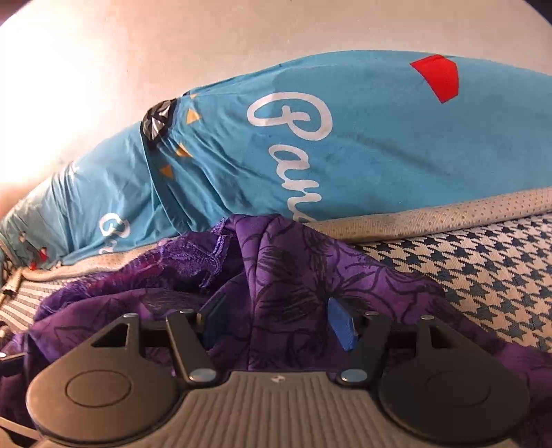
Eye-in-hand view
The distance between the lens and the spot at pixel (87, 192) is 319 millimeters.
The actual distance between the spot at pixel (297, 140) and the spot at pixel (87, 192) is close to 327 millimeters.
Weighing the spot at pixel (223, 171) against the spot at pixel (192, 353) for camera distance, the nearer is the spot at pixel (192, 353).
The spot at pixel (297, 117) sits 233 millimeters from the camera.
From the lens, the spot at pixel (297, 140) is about 242 millimeters away.
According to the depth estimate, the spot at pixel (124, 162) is 286 millimeters from the camera.
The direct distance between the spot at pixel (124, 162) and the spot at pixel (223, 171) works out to 147 millimeters.
